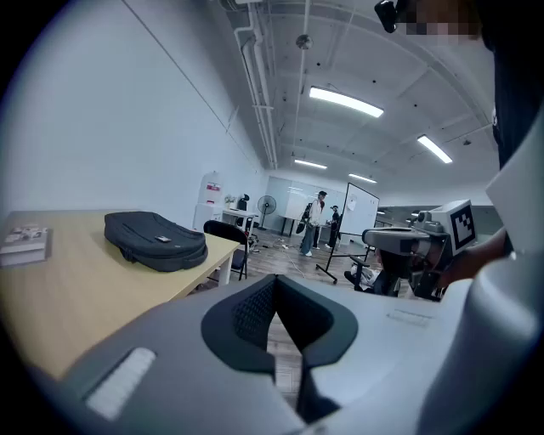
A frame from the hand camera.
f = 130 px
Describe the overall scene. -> This is a wide-angle view of a large indoor workspace with white walls, exposed ceiling pipes and long bright lights. A light wooden table with a dark bag stands on the left, and people are near a whiteboard in the background. Parts of a gripper fill the foreground, and another handheld device with a black-and-white square marker is on the right.
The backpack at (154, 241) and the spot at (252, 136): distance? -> 312 cm.
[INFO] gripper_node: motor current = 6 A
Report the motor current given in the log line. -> 6 A
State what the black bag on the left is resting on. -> The black bag is resting on a light wooden table.
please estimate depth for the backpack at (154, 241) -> 36 cm.
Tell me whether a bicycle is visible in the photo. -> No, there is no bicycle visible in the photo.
